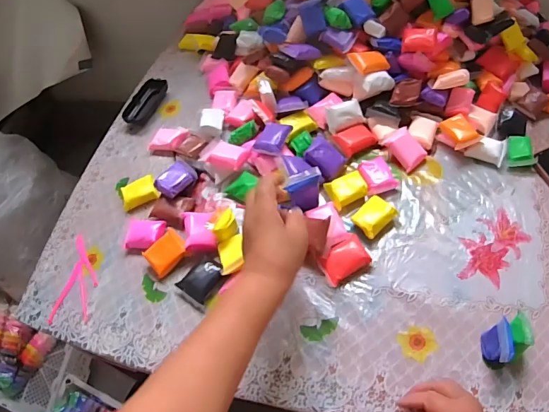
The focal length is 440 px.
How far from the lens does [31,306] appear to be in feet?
1.958

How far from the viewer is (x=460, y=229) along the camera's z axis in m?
0.580

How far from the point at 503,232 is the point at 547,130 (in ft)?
0.836

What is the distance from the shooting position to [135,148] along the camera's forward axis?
2.474 ft

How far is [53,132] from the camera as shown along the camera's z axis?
1.523 meters

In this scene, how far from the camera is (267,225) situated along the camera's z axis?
0.458 m

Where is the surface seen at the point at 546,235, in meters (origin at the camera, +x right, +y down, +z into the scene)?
(0.401, 0.044, 0.553)

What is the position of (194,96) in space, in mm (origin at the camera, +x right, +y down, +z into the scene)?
(-155, -209, 812)

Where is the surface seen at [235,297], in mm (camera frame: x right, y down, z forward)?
(-36, 85, 396)

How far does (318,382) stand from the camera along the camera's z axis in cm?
48.9

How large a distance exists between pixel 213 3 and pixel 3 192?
30.33 inches

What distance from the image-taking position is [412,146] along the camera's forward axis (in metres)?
0.654

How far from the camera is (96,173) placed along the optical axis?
28.91 inches

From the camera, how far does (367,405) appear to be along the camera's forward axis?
46.5cm
